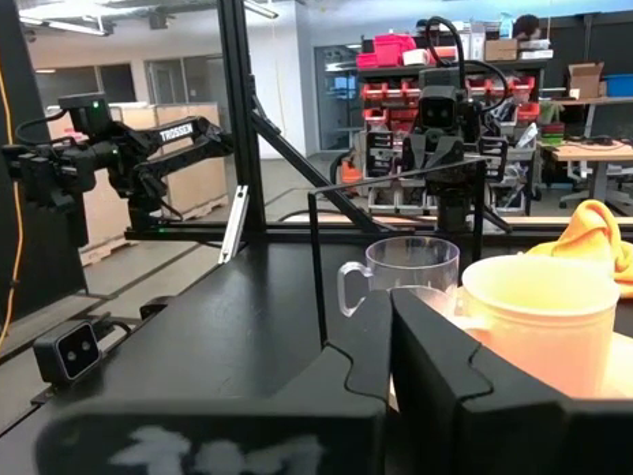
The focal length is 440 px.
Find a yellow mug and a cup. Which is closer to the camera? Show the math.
Yellow mug: at (540, 299), depth ~ 28.7 cm
Cup: at (411, 250), depth ~ 36.4 cm
Compare the depths: 28.7 < 36.4
Answer: yellow mug
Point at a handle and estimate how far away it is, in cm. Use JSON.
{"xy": [352, 265], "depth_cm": 33.3}
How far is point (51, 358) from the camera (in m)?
0.396
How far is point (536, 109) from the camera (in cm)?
219.6
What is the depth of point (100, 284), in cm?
275.9
